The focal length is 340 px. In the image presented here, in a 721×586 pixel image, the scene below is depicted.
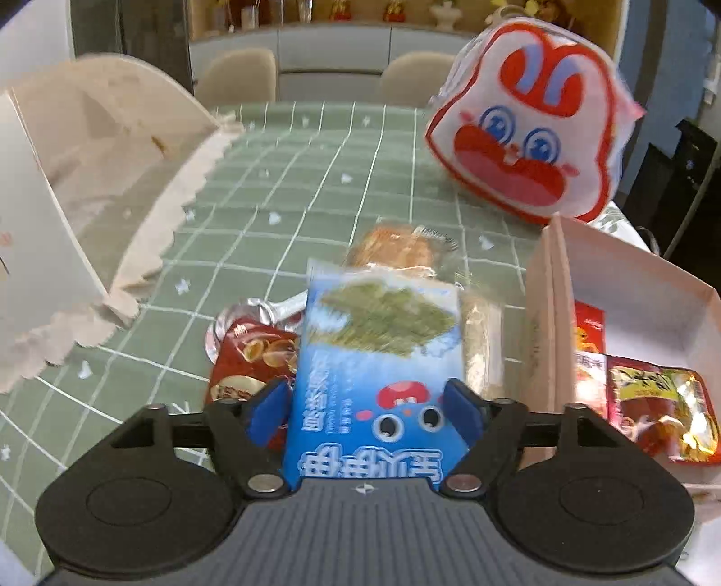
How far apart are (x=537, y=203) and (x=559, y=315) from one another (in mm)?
178

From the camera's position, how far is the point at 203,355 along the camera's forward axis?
203 millimetres

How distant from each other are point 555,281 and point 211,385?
0.716ft

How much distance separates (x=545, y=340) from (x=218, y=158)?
1.462 ft

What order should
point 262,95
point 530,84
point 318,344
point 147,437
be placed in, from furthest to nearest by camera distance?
1. point 262,95
2. point 530,84
3. point 318,344
4. point 147,437

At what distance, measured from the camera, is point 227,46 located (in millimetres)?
952

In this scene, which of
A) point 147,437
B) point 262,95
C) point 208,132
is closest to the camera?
point 147,437

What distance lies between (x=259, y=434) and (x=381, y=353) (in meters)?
0.084

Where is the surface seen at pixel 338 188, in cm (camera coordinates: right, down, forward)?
(-2.9, -12.5, 34.6)

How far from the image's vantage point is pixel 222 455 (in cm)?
6.1

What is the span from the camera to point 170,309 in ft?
0.743

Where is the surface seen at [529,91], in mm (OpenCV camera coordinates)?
(153, -200, 240)

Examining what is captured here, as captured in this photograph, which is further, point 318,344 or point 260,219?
point 260,219

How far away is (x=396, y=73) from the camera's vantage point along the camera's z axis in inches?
29.45

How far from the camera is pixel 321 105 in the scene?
1.573ft

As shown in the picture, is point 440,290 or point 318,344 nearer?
point 318,344

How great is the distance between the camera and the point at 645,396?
0.566ft

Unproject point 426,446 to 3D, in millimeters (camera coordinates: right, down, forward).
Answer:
(27, 64, 141)

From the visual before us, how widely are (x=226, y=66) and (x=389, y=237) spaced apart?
1017mm

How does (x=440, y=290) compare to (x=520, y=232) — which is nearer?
(x=440, y=290)

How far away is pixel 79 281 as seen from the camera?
0.664ft

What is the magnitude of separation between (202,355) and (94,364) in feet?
0.310

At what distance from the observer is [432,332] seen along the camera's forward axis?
0.173m
